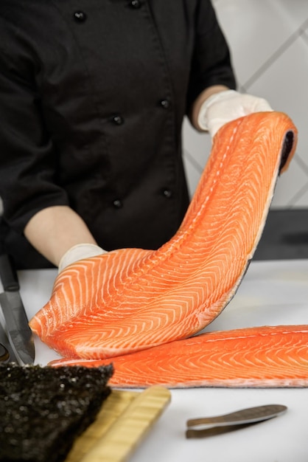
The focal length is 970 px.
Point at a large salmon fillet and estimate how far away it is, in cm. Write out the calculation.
Location: (183, 263)
Opposite edges: (63, 356), (295, 139)
Size in the image = sqrt((295 - 63)^2 + (356 - 139)^2) = 318 px
Physical size ≈ 46.1 cm
Depth = focal length * physical size / size in the image = 970 * 46.1 / 318 = 140.6 cm
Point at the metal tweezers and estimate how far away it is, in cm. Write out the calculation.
Location: (231, 421)
Opposite edges: (186, 432), (287, 407)
Size in the image = sqrt((287 - 186)^2 + (432 - 407)^2) = 104 px
Physical size ≈ 12.5 cm
Depth = focal length * physical size / size in the image = 970 * 12.5 / 104 = 116.6 cm
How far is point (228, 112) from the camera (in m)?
1.642
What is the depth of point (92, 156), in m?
1.676
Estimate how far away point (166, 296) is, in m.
1.371
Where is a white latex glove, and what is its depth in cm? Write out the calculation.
Location: (228, 109)
Opposite edges: (197, 118), (265, 100)
Size in the image = sqrt((265 - 197)^2 + (118 - 100)^2) = 70 px
Physical size ≈ 12.0 cm
Depth = focal length * physical size / size in the image = 970 * 12.0 / 70 = 166.3 cm
